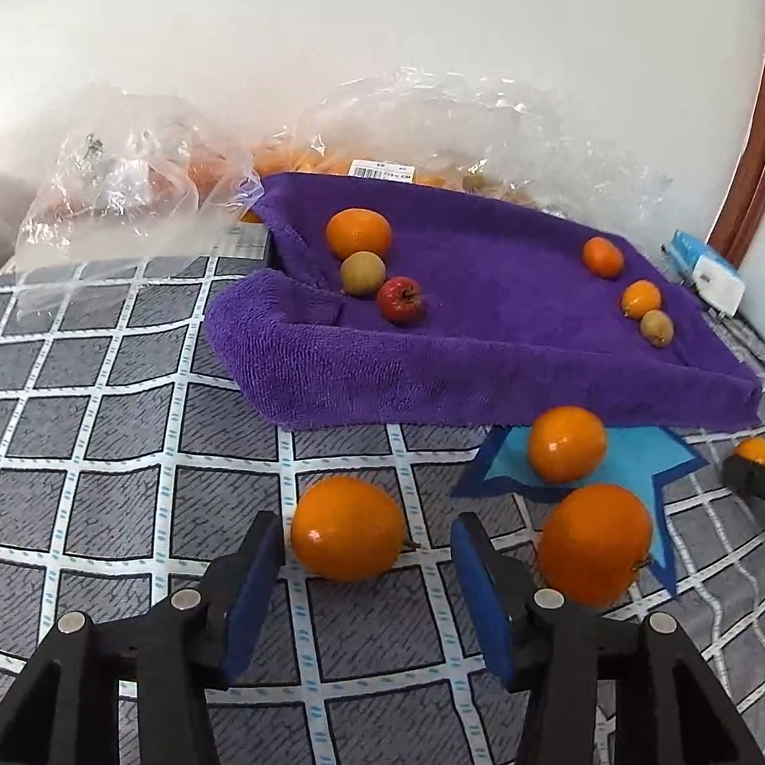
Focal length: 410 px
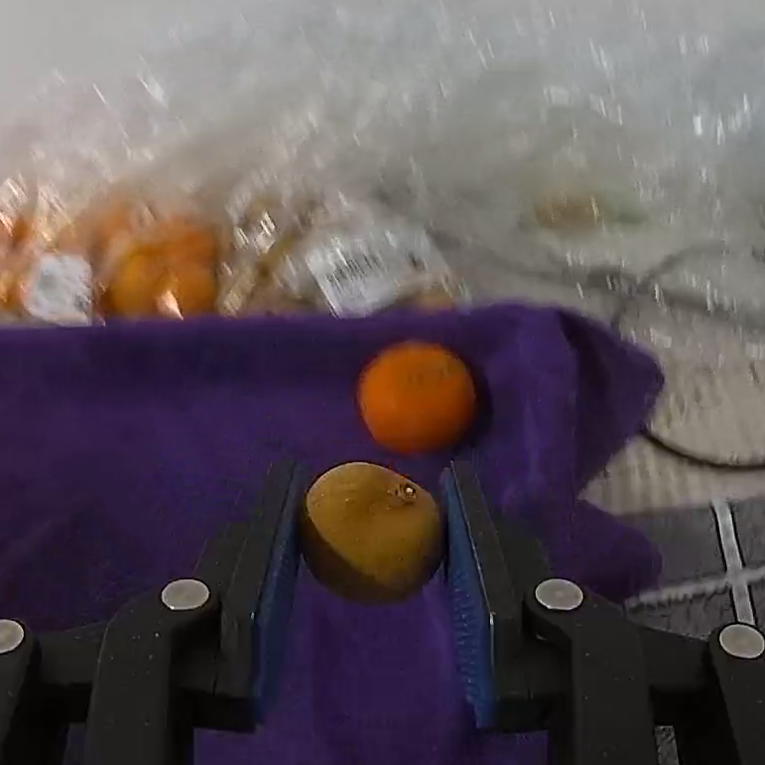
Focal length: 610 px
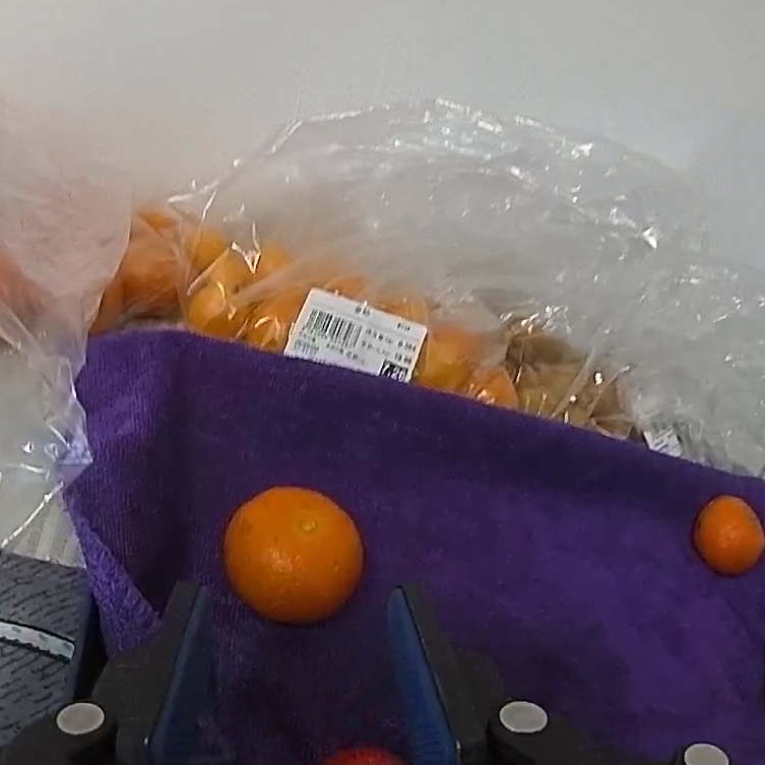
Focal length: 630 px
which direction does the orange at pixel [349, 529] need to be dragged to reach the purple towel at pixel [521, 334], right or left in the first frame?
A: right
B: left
A
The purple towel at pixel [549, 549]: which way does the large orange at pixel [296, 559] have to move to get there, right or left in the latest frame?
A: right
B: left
A
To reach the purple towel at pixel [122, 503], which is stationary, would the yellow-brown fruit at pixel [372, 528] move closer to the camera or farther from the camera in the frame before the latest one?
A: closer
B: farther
B
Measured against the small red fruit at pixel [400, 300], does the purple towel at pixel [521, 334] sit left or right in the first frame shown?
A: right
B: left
A
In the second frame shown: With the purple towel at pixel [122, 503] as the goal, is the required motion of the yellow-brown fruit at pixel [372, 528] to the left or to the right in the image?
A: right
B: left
B
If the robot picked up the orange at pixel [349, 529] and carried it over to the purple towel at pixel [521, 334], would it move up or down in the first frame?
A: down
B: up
B
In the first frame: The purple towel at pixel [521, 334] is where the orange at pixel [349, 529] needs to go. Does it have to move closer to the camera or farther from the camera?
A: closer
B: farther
B
